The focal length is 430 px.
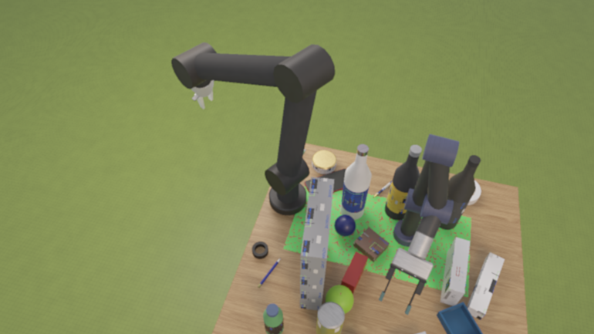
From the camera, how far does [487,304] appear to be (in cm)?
115.6

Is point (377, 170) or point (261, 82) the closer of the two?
point (261, 82)

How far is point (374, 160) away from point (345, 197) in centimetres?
27.9

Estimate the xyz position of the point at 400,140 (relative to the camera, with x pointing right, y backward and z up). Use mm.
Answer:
(585, -2413, 152)

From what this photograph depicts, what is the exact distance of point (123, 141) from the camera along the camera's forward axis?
240.3cm

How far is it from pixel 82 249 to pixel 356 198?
138.4cm

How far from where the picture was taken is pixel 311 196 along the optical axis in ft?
3.436

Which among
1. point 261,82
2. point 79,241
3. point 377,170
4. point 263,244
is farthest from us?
point 79,241

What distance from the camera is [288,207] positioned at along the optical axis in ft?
4.442

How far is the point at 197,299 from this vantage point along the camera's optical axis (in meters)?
1.843

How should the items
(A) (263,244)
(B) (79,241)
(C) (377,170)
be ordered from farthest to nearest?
1. (B) (79,241)
2. (C) (377,170)
3. (A) (263,244)

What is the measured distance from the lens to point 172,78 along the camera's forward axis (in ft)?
8.987

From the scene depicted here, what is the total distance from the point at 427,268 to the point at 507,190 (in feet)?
1.880

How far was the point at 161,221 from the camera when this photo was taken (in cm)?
208.1

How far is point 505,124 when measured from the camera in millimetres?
2490

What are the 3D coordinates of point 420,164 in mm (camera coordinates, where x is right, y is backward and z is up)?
(665, -2301, 12)

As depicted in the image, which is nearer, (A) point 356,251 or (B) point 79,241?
(A) point 356,251

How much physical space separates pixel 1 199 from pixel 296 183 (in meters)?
1.698

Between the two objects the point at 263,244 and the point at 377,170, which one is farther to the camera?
the point at 377,170

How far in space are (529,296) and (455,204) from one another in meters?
0.934

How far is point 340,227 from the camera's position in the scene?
1287 mm

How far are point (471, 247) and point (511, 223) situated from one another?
0.573 feet

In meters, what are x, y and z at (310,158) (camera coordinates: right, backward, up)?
(0.048, -1.527, 0.030)
